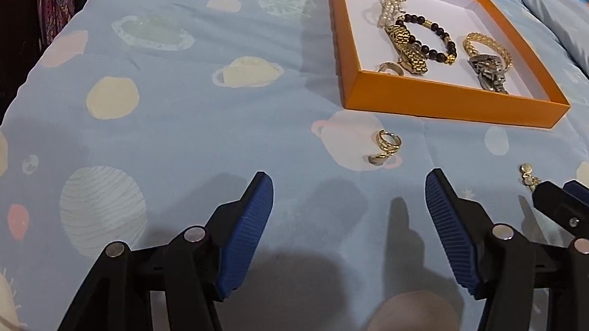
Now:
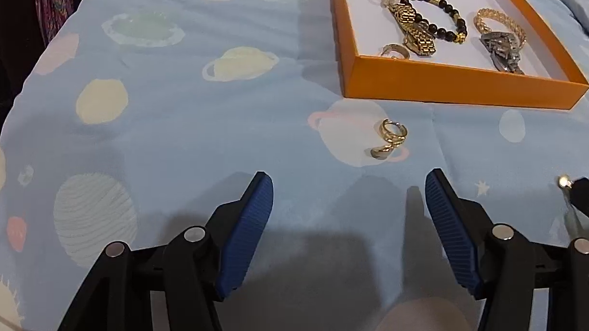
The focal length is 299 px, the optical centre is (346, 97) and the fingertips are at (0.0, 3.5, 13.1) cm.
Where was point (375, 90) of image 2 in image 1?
[373, 103]
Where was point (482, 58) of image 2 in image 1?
[469, 79]
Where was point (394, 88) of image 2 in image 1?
[390, 102]
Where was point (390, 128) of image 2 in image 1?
[386, 137]
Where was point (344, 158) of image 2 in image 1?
[344, 163]
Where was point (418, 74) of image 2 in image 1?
[412, 90]
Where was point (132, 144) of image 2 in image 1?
[141, 141]
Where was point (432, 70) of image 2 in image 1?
[425, 87]
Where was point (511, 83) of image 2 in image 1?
[496, 101]
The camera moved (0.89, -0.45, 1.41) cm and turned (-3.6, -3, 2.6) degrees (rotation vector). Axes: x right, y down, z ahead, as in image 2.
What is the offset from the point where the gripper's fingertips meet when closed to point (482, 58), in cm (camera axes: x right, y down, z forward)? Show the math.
In image 1: (469, 79)
Lens distortion: small
With the camera's turn undone = (469, 79) rotated by (3.6, 3, -2.6) degrees = (487, 53)
Disparity in x = 487 - 482 = 5 px, too small to triangulate
Depth ≈ 22.6 cm
Right of the camera ≈ 11.1 cm
Down from the camera ≈ -3.2 cm
From the fingertips = (right, down, depth) - fingertips = (11.1, -3.2, 22.6) - (0.0, 3.5, 13.1) = (11.1, -6.7, 9.5) cm
Between the fingers? no
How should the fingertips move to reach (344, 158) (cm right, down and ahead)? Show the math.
In image 1: (344, 163)
Lens distortion: small
With the camera's turn undone = (344, 163) rotated by (3.6, 3, -2.6) degrees = (362, 143)
Disparity in x = 362 - 344 = 18 px
Pixels from centre = 362 - 346 = 16 px
Depth = (focal length * move right - pixels from centre * move ahead) / disparity = (299 * 0.89 - 16 * 1.41) / 18 = (266.11 - 22.56) / 18 = 243.55 / 18 = 13.5 cm
Right of the camera = (x - centre x) * depth / focal length = (344 - 346) * 13.5 / 299 = -0.1 cm
Down from the camera = (y - centre y) * depth / focal length = (158 - 97) * 13.5 / 299 = 2.8 cm
From the fingertips = (right, down, depth) - fingertips = (-0.1, 2.8, 13.5) - (0.0, 3.5, 13.1) = (-0.1, -0.7, 0.4) cm
Between the fingers? maybe
